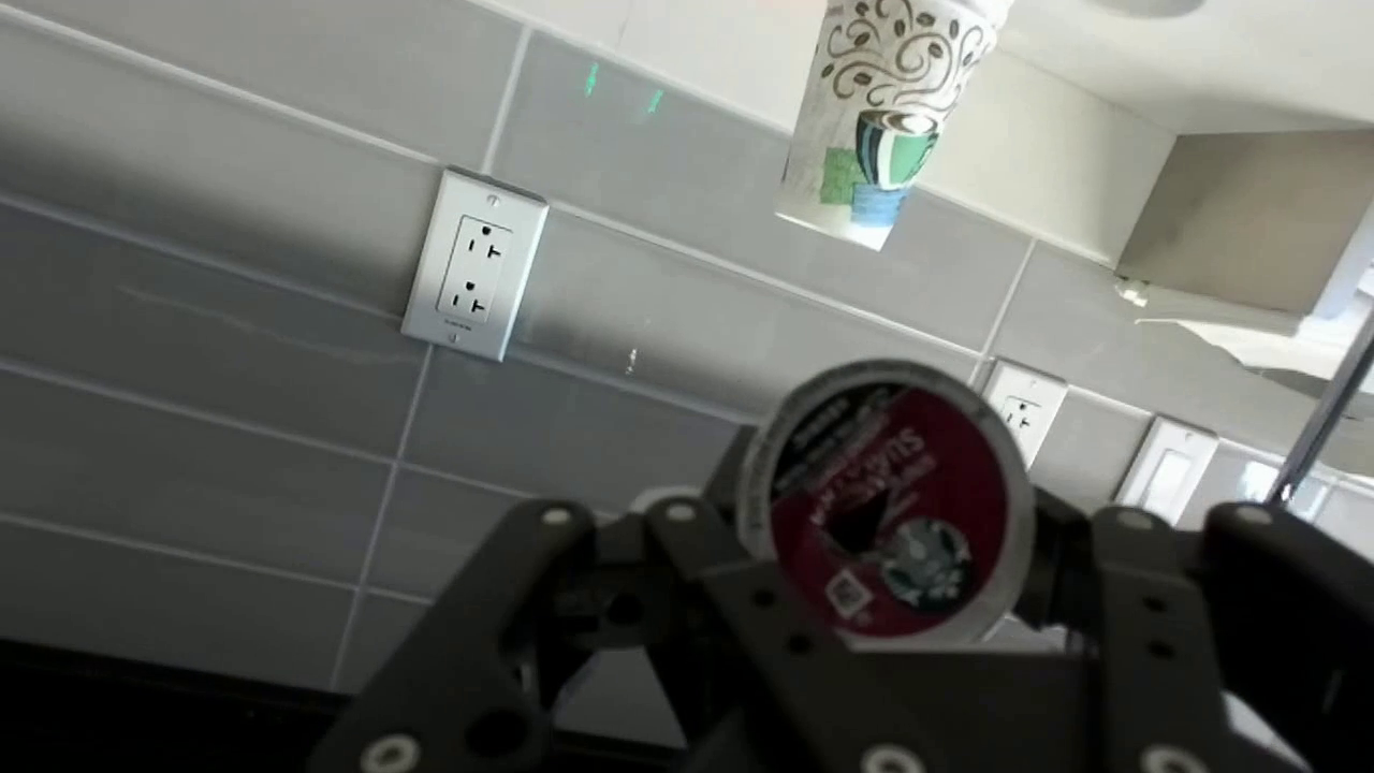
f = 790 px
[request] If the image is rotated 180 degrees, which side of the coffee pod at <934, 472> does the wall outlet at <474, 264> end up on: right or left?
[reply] right
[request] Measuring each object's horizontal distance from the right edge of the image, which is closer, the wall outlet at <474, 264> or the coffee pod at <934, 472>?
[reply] the coffee pod
